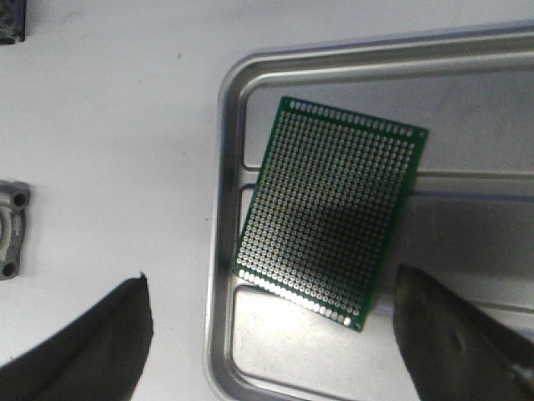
**Which vertical rule-of-thirds line is the grey metal tray seen at <464, 88> farther from: left or right?**
left

**If the hand sits mid-frame, which side of it, left or right, has more room to spare because of the grey metal tray seen at <464, 88>?**
left

